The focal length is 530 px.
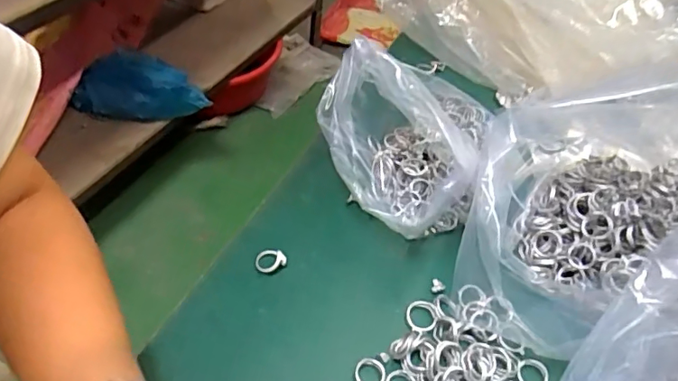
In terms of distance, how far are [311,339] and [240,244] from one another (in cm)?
8.8

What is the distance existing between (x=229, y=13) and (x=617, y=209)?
139.6cm

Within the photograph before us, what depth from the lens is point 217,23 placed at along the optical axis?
62.66 inches

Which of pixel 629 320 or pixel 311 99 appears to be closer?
pixel 629 320

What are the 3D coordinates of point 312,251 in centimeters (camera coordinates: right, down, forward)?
(-2.0, 4.7, 41.0)

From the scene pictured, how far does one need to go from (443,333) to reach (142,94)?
38.56 inches

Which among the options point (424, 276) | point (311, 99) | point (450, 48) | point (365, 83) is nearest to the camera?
point (424, 276)

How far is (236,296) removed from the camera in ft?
1.220

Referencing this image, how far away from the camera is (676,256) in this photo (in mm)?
284

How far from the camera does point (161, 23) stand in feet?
4.875

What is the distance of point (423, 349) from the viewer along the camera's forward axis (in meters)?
0.356

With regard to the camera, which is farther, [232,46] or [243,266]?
[232,46]

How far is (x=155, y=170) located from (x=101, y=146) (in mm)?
263

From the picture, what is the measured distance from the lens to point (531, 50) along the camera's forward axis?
1.871 ft

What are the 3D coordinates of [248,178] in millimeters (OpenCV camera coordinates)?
(-230, -31, 1362)

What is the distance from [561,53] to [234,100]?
0.990 meters

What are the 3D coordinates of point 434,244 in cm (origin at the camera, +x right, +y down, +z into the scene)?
(7.7, 4.3, 43.0)

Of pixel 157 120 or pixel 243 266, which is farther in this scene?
pixel 157 120

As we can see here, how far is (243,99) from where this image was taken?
142.1 centimetres

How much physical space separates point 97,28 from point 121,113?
28.8cm

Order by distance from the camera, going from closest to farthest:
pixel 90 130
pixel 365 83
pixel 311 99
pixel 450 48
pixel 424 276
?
pixel 424 276, pixel 365 83, pixel 450 48, pixel 90 130, pixel 311 99

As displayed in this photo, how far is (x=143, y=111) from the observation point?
3.798 ft

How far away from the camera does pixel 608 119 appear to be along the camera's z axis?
50.9cm
